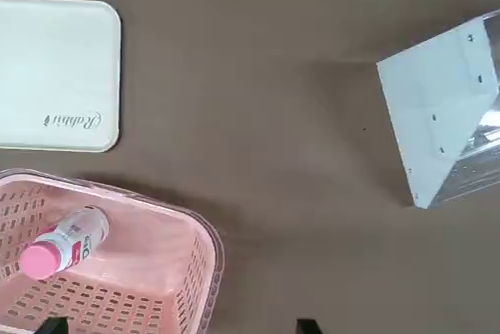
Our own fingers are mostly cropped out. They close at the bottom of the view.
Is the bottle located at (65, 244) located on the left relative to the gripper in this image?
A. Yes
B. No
A.
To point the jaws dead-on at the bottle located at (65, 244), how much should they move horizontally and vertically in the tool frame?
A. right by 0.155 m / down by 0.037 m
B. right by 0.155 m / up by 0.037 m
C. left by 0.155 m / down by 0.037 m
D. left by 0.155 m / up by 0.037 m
C.
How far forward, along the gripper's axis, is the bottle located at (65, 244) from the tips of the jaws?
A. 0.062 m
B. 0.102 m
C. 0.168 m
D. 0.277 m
D.
